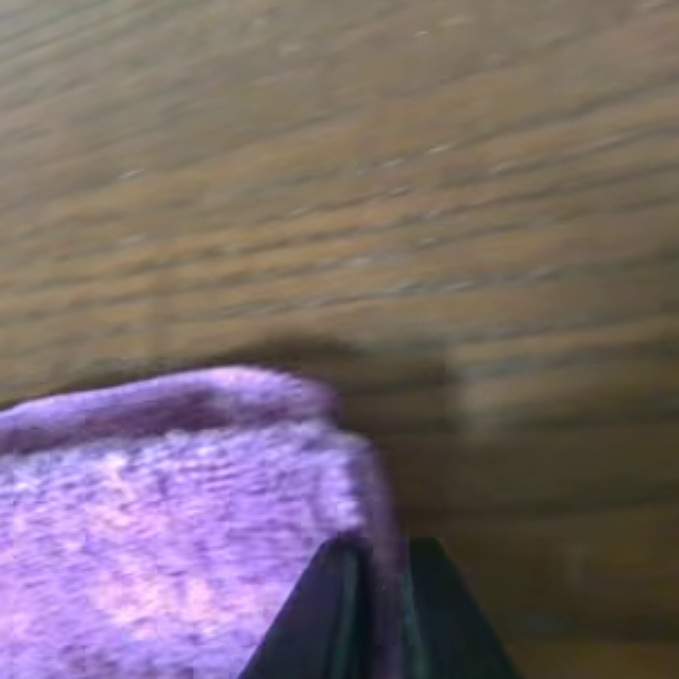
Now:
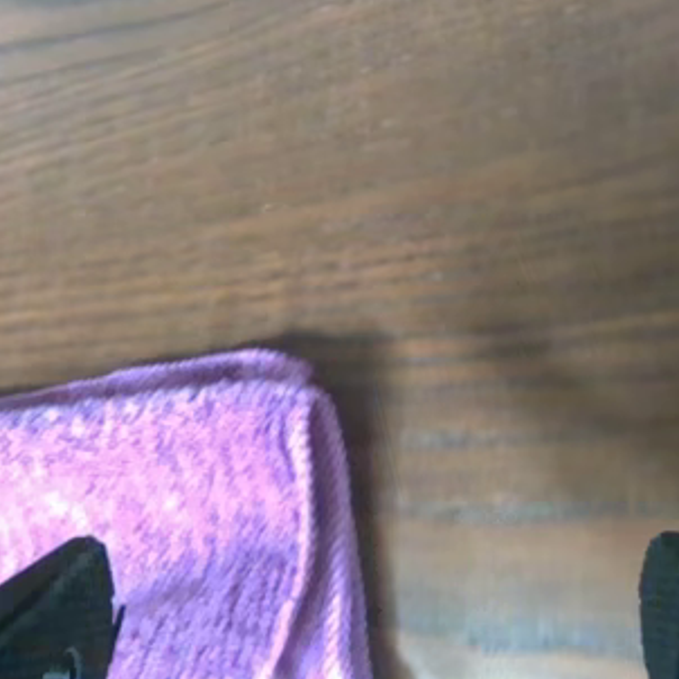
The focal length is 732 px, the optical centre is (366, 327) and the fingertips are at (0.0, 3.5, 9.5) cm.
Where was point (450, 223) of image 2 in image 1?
[377, 184]
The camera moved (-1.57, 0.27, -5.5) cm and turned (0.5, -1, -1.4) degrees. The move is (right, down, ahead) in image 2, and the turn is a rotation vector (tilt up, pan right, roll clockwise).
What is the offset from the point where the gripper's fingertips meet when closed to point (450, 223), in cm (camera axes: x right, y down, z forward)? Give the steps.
Same point in image 1: (377, 184)
Lens distortion: small
With the camera's turn undone = (377, 184) rotated by (-0.5, 1, 1.4) degrees = (393, 191)
Disparity in x = 393 − 450 = -57 px
Pixels from centre = 393 − 366 = 27 px
Depth = (focal length × move right − pixels from centre × move ahead) ÷ disparity = (732 × (-1.57) − 27 × (-5.5)) ÷ (-57) = (-1149.24 − (-148.5)) ÷ (-57) = -1000.74 ÷ (-57) = 17.6 cm
Right of the camera = (x − centre x) × depth ÷ focal length = (450 − 366) × 17.6 ÷ 732 = 2.0 cm
Down from the camera = (y − centre y) × depth ÷ focal length = (223 − 327) × 17.6 ÷ 732 = -2.5 cm
From the fingertips = (right, down, depth) − fingertips = (2.0, -2.5, 17.6) − (0.0, 3.5, 9.5) = (2.0, -6.0, 8.1) cm
Is that point where the fingertips would close? no
